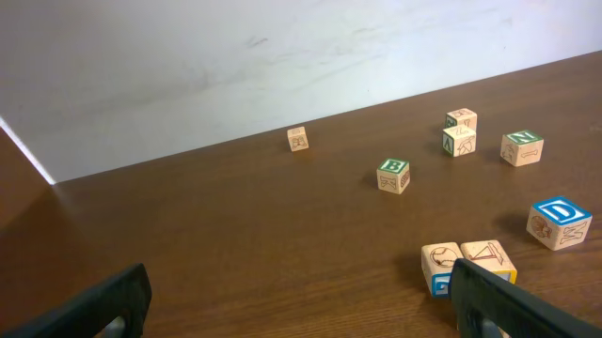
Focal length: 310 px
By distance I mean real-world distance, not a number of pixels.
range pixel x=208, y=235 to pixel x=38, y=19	48 centimetres
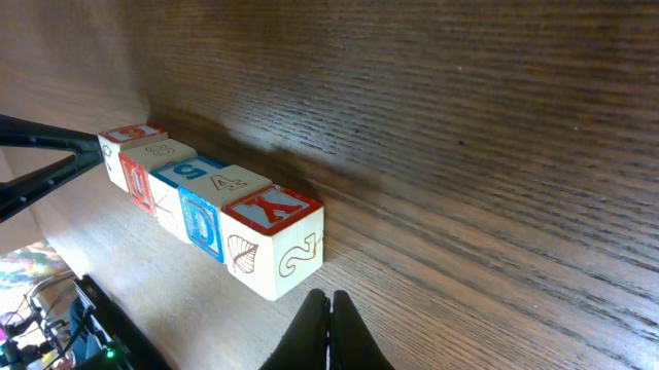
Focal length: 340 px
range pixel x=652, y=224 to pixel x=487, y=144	4 centimetres
